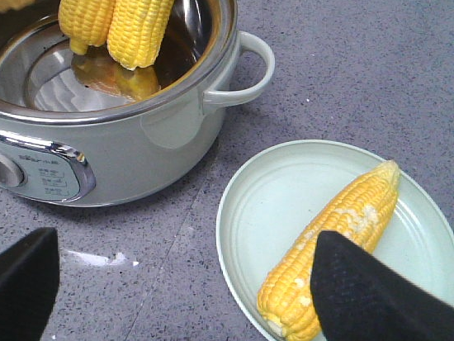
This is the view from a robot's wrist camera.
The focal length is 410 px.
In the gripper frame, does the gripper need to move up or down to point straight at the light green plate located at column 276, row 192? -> Shift down.
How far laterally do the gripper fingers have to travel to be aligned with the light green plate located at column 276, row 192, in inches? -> I'd say 3.2 in right.
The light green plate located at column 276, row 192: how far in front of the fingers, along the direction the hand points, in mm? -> Roughly 236 mm ahead of the tips.
